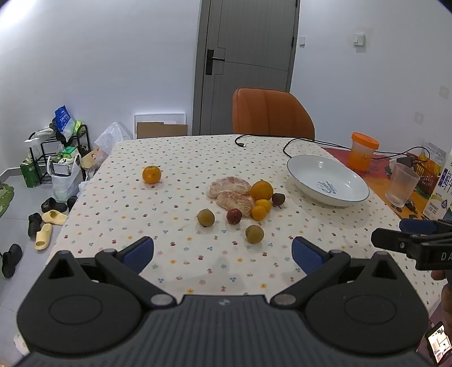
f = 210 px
[INFO] the round brownish-green fruit seen at 254,233/the orange seen at 151,174 closer to camera: round brownish-green fruit
[INFO] the round brownish-green fruit seen at 254,233 grasp width (mm): 26
[INFO] the dark fruit seen at 234,214 z distance from camera (mm): 327
